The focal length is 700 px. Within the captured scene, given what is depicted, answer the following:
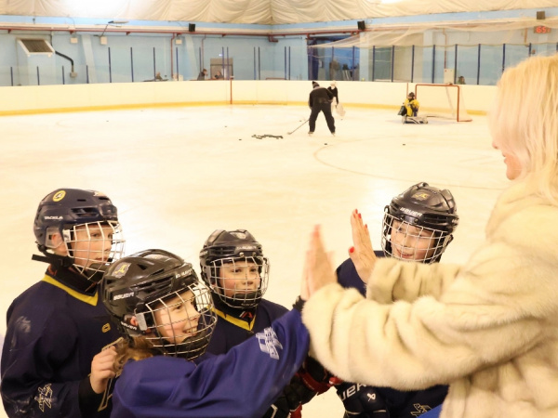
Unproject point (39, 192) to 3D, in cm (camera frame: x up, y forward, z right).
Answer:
(20, 885, -300)

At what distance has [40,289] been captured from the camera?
2.30m

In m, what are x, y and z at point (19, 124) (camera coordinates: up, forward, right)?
(2.12, 17.78, -6.51)

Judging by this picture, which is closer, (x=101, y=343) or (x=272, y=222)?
(x=101, y=343)

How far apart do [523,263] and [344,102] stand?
23588 mm

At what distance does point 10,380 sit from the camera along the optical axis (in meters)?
2.11

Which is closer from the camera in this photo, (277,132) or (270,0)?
(277,132)

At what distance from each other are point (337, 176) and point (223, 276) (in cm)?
752

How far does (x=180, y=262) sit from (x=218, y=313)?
0.59 metres

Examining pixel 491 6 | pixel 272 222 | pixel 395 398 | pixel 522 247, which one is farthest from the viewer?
pixel 491 6

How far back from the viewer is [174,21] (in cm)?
2940

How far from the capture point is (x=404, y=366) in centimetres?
124

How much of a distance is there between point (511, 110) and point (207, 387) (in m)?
0.81

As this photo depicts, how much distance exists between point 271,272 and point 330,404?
1957 millimetres

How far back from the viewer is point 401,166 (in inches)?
420

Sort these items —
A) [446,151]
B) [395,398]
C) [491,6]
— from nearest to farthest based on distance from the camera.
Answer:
[395,398] → [446,151] → [491,6]

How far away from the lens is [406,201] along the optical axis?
2480 mm

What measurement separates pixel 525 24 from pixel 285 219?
14.9m

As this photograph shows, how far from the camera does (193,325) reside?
1.75 m

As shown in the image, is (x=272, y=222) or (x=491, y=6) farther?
(x=491, y=6)

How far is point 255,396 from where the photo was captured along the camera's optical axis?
1346 millimetres

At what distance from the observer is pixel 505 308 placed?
1.18m

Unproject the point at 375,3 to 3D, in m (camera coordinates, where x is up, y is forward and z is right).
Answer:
(8.24, 27.70, 3.85)
